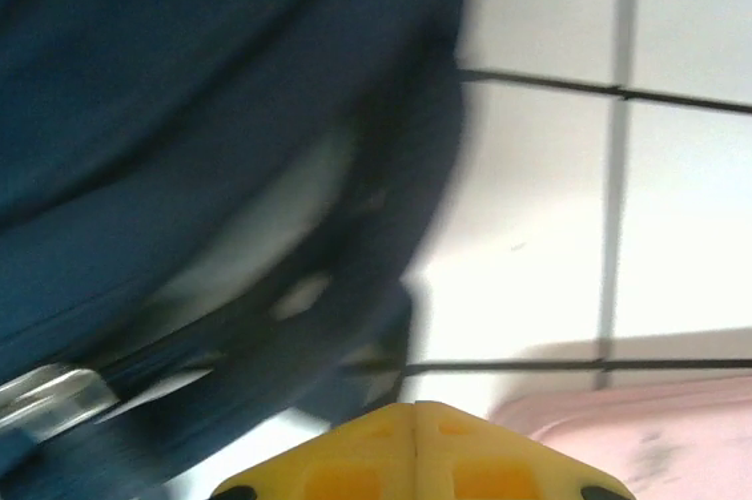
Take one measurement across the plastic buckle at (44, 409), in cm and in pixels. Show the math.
Real span ≈ 1.8 cm
Edges: (27, 374), (57, 433)
Span in pixels = sqrt((57 - 27)^2 + (433 - 374)^2) = 66 px
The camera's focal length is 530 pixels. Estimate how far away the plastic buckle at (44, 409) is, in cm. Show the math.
Distance from the camera = focal length * real span / span in pixels = 530 * 1.8 / 66 = 14.5 cm
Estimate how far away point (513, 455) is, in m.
0.071
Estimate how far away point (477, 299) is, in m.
0.182
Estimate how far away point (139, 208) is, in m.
0.141
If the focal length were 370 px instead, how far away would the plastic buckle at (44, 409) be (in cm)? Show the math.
Distance from the camera = focal length * real span / span in pixels = 370 * 1.8 / 66 = 10.1 cm
